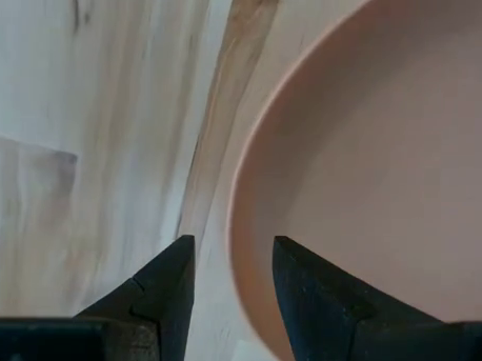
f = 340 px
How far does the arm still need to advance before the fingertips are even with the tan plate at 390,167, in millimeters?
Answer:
About 46 millimeters.
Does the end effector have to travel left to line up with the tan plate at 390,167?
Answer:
No.
